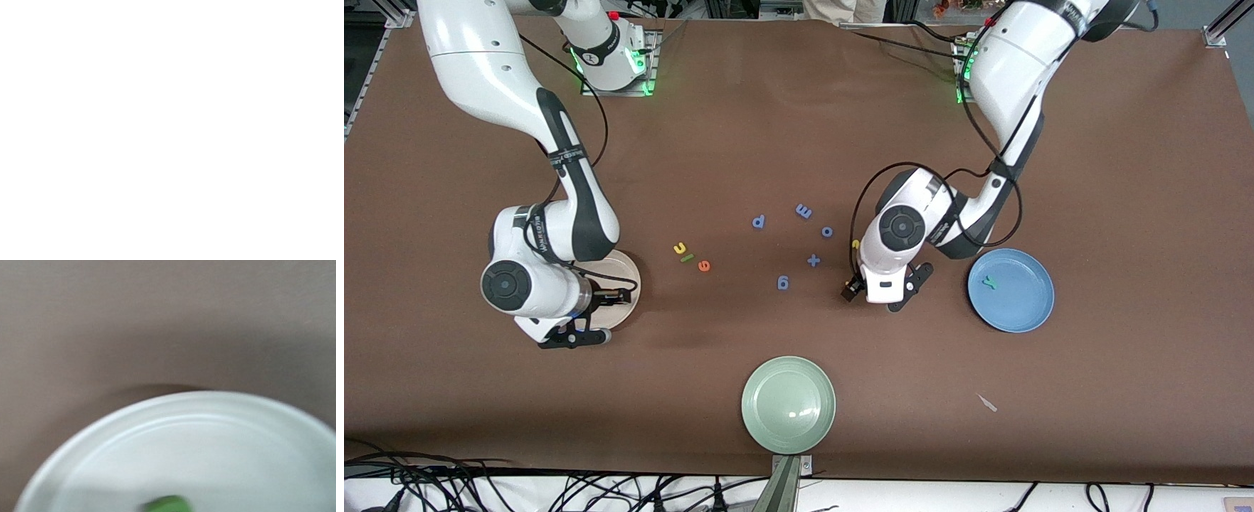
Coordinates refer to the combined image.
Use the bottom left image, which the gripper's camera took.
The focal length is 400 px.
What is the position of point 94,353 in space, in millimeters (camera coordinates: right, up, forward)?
(-37, 16, 197)

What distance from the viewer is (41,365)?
19.5 centimetres

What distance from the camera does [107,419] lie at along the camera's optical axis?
17.7 centimetres

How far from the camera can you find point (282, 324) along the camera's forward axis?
0.675 feet

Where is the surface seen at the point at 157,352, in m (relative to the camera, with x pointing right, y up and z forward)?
(-0.006, 0.017, 0.201)

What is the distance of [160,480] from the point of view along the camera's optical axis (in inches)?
8.23

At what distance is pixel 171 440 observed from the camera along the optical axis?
20.2 centimetres

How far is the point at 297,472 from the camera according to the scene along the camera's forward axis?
0.700 ft

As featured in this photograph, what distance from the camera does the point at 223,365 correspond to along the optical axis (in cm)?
20.6

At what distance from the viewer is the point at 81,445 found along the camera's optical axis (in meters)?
0.18

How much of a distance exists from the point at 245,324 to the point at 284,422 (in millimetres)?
51

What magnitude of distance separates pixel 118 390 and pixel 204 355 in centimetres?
4.7

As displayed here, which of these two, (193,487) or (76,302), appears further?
(193,487)

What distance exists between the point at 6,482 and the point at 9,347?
75mm

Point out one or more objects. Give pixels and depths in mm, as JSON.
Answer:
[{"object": "beige plate", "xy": [299, 474], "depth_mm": 213}]

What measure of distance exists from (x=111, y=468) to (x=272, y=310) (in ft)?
0.37
